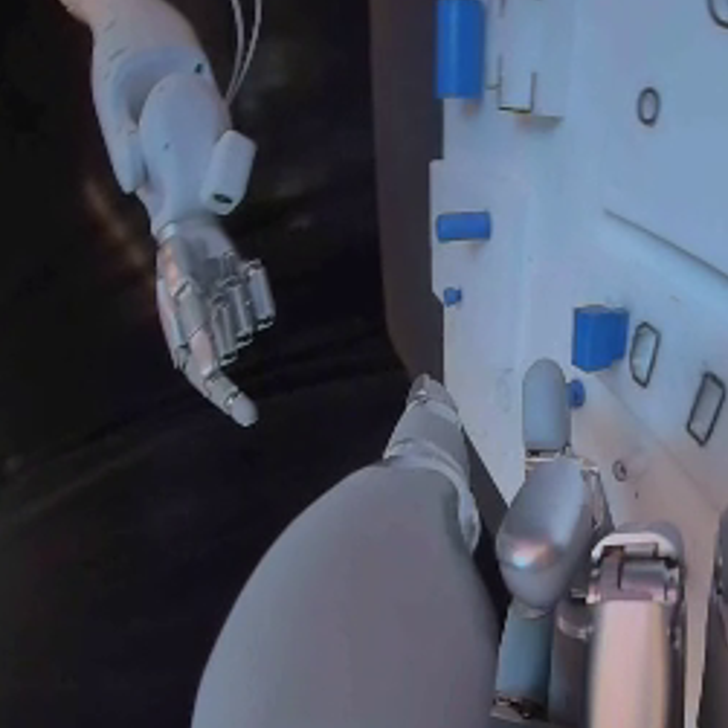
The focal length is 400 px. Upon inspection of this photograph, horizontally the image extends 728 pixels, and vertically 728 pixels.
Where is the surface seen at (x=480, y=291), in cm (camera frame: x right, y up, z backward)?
(8.5, 4.6, -29.3)

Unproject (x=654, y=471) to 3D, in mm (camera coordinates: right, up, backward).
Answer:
(133, -35, -147)

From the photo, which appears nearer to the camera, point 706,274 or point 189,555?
point 706,274

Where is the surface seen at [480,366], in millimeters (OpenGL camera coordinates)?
(93, 0, -314)

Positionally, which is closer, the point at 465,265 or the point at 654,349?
the point at 654,349

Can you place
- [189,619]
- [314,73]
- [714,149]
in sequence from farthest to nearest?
[314,73] → [189,619] → [714,149]

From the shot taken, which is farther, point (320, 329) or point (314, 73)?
point (320, 329)

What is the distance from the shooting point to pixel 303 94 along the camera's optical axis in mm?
951

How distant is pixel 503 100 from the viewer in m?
0.195

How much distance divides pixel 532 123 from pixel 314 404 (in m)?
0.934

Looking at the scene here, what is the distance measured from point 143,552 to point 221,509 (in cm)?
19.4

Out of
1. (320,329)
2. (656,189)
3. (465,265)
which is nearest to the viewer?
(656,189)

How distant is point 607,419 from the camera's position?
176 millimetres

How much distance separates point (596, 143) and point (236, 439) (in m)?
0.986

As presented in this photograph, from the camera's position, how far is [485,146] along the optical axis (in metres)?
0.256

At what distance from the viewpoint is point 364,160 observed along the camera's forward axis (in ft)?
3.288

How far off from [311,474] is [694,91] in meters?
0.878

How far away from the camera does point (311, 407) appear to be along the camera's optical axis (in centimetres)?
108.3

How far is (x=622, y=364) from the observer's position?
0.511ft

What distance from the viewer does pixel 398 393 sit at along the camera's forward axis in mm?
1092

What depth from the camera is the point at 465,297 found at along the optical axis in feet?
1.048

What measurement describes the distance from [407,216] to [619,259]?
0.309 metres

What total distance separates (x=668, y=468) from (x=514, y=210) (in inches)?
6.00
